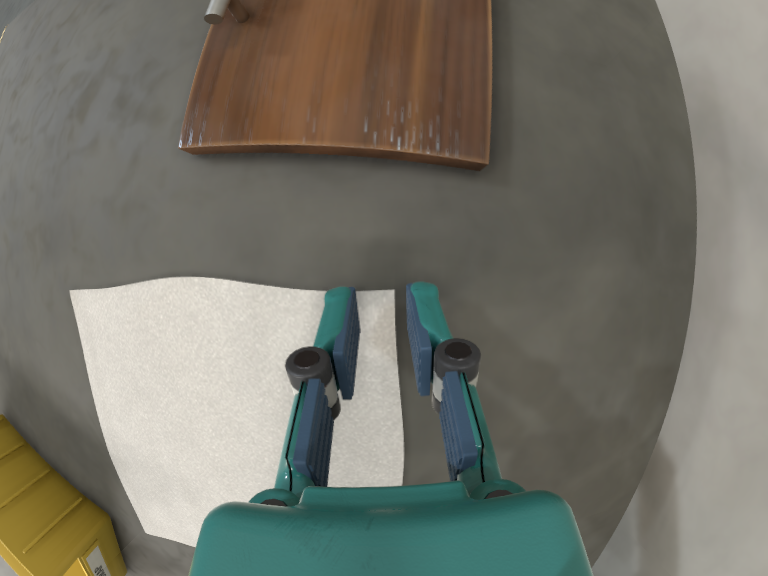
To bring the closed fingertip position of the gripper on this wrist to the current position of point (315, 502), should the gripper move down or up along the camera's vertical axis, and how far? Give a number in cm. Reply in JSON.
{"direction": "down", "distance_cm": 2.4}

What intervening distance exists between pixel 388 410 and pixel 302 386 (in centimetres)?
9.2

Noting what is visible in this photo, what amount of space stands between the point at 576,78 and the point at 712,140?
0.458 metres

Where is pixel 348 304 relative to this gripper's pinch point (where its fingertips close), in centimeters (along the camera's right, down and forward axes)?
(-1.4, -1.0, -0.6)

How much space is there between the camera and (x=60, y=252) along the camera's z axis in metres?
0.165

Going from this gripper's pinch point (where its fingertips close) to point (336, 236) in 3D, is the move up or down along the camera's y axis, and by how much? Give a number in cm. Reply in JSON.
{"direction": "up", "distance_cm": 4.2}

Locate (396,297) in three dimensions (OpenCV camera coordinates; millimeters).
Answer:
(6, 5, 165)

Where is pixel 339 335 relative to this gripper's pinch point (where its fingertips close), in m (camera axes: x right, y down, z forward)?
(-0.015, 0.000, -0.023)

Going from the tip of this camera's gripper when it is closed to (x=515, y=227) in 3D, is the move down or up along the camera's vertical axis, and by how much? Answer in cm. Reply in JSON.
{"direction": "up", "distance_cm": 4.8}

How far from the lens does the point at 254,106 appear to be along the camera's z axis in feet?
0.453

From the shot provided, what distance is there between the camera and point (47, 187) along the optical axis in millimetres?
159

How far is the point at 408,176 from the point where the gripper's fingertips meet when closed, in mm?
76

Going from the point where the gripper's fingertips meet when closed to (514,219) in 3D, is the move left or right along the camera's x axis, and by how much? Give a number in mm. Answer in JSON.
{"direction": "right", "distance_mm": 68}

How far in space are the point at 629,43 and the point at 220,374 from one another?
0.351 m

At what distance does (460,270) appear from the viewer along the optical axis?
0.163 metres

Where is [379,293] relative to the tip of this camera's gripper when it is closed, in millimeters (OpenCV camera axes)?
(-2, -14, 28)

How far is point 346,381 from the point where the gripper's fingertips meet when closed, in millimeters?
32

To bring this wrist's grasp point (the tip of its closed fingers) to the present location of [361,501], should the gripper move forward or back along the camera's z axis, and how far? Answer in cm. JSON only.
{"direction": "back", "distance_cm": 8.3}

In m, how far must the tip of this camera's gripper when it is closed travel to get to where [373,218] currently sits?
0.057

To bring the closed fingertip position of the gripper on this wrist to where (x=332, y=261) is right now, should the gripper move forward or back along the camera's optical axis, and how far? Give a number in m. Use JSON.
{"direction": "forward", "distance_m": 0.028}
